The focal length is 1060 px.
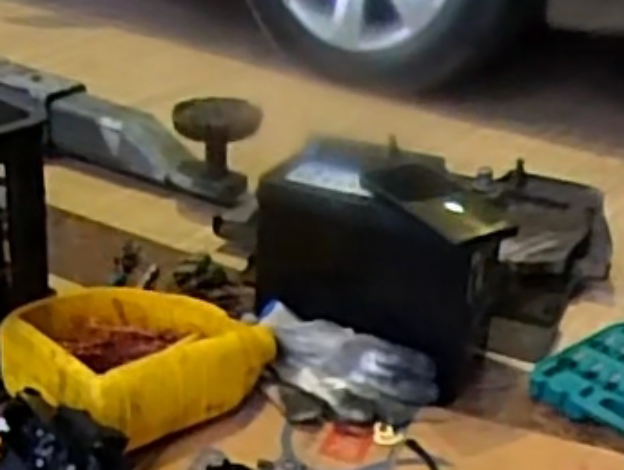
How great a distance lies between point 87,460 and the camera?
0.822 m

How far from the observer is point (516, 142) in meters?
1.909

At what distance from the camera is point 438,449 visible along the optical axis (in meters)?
0.989

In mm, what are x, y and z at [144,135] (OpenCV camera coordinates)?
(-241, -143, 1511)

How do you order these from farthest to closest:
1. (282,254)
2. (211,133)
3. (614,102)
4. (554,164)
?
(614,102) > (554,164) > (211,133) > (282,254)

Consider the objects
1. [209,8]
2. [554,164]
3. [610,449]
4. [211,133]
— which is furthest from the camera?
[209,8]

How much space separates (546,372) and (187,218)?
1.876ft

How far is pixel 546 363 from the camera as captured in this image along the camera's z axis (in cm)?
113.3

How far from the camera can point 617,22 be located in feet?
5.759

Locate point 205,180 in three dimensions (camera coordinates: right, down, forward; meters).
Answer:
(-0.150, -0.077, 1.489)

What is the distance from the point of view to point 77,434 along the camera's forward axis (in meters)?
0.841

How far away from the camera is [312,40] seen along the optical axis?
1.970 metres

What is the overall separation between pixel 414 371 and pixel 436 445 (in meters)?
0.089

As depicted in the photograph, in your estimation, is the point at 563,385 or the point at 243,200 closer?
the point at 563,385

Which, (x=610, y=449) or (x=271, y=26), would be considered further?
(x=271, y=26)

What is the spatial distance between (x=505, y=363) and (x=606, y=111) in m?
1.016

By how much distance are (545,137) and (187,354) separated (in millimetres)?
1198

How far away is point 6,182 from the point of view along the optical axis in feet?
3.239

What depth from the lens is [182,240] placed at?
138.7 cm

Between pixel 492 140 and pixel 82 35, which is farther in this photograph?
pixel 82 35

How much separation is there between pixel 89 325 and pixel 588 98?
132.3 cm

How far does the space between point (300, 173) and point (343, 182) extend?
5.0 cm

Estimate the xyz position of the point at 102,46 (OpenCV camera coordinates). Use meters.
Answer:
(-0.432, -0.389, 2.171)
